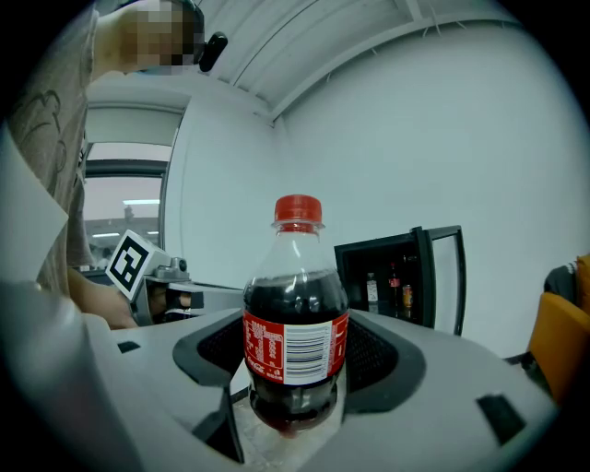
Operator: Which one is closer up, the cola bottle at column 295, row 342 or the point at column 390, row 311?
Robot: the cola bottle at column 295, row 342
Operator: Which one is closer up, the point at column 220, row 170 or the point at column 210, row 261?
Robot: The point at column 210, row 261.
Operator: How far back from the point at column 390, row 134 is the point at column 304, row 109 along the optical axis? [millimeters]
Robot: Approximately 491mm.
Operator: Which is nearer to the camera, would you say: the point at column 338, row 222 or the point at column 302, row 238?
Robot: Should be the point at column 302, row 238.
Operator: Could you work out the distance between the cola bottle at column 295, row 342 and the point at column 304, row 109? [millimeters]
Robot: Just about 1870mm.
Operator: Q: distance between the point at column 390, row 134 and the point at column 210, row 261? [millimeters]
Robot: ~1469mm
